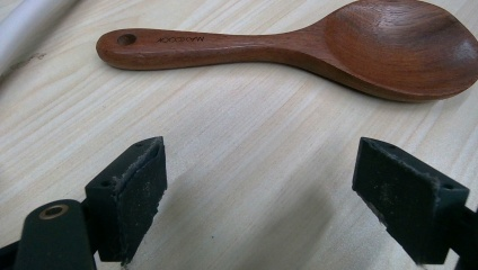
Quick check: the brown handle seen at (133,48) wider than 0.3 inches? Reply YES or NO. YES
